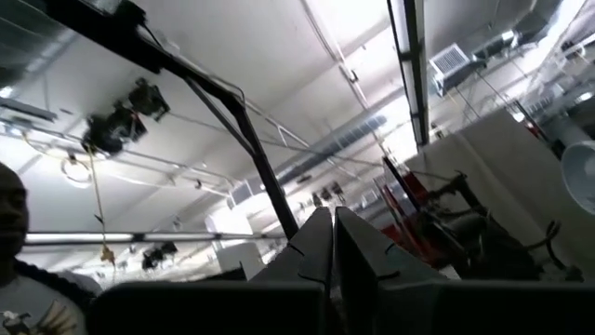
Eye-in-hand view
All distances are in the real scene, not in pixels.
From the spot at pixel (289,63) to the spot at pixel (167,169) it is 1.9 meters.
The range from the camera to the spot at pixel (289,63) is 2.9 meters.
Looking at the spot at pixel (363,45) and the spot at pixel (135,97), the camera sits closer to the spot at pixel (135,97).
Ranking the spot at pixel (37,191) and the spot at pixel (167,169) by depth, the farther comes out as the spot at pixel (167,169).
